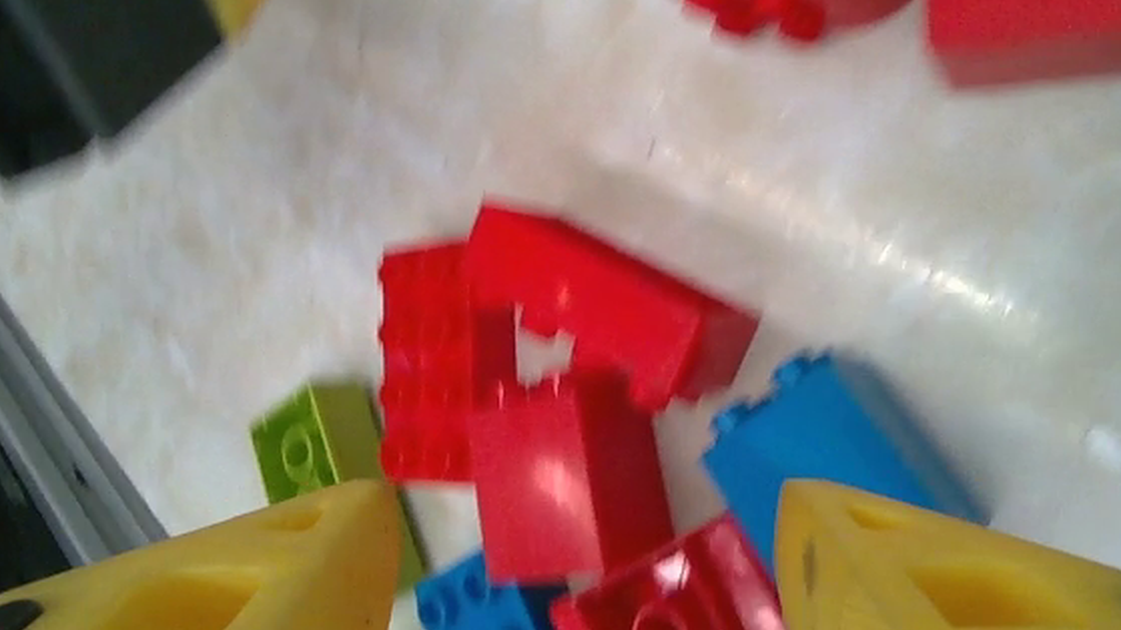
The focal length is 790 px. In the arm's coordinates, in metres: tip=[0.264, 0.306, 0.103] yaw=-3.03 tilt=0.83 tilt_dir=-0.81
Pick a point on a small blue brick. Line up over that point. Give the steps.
Small blue brick: at (829, 422)
Spot straight below the gripper: (771, 463)
Error right in the picture ≈ 0.011 m
Error up in the picture ≈ 0.008 m
Picture right, in the arm's axes = (cos(yaw), sin(yaw)) = (cos(-3.03), sin(-3.03)) = (-0.994, -0.111)
Picture up, in the arm's axes = (-sin(yaw), cos(yaw)) = (0.111, -0.994)
Move = error right · picture right + error up · picture up = 0.011 · (-0.994, -0.111) + 0.008 · (0.111, -0.994) = (-0.010, -0.009) m
New position = tip + move = (0.264, 0.306) + (-0.010, -0.009) = (0.254, 0.297) m
Length of the move = √((-0.010)² + (-0.009)²) = 0.013 m
Lined up to begin with (within 0.02 m)? 0.013 < 0.02, so yes
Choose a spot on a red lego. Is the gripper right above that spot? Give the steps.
Red lego: at (570, 488)
Spot straight below the gripper: (771, 463)
Error right in the picture ≈ -0.045 m
Error up in the picture ≈ -0.008 m
Picture right, in the arm's axes = (cos(yaw), sin(yaw)) = (cos(-3.03), sin(-3.03)) = (-0.994, -0.111)
Picture up, in the arm's axes = (-sin(yaw), cos(yaw)) = (0.111, -0.994)
Move = error right · picture right + error up · picture up = -0.045 · (-0.994, -0.111) + (-0.008) · (0.111, -0.994) = (0.044, 0.013) m
New position = tip + move = (0.264, 0.306) + (0.044, 0.013) = (0.308, 0.319) m
Length of the move = √(0.044² + 0.013²) = 0.046 m
Lined up (within 0.02 m)? 0.046 ≥ 0.02, so no
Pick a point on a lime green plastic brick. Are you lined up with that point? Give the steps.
Lime green plastic brick: at (315, 442)
Spot straight below the gripper: (771, 463)
Error right in the picture ≈ -0.140 m
Error up in the picture ≈ -0.004 m
Picture right, in the arm's axes = (cos(yaw), sin(yaw)) = (cos(-3.03), sin(-3.03)) = (-0.994, -0.111)
Picture up, in the arm's axes = (-sin(yaw), cos(yaw)) = (0.111, -0.994)
Move = error right · picture right + error up · picture up = -0.140 · (-0.994, -0.111) + (-0.004) · (0.111, -0.994) = (0.139, 0.020) m
New position = tip + move = (0.264, 0.306) + (0.139, 0.020) = (0.403, 0.326) m
Length of the move = √(0.139² + 0.020²) = 0.140 m
Lined up (within 0.02 m)? 0.140 ≥ 0.02, so no
